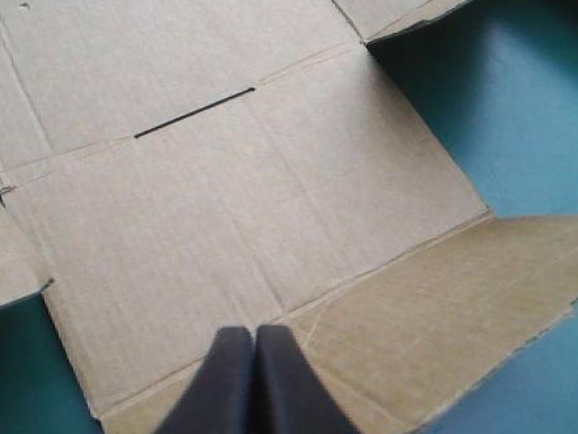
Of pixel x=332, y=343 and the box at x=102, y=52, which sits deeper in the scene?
the box at x=102, y=52

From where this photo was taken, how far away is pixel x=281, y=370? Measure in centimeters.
9.8 centimeters

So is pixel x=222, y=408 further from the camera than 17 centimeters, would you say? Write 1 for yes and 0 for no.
0

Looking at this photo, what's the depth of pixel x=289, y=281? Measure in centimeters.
25.4 centimeters

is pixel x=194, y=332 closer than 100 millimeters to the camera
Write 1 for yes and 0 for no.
0

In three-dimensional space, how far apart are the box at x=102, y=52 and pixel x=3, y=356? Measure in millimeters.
142 millimeters

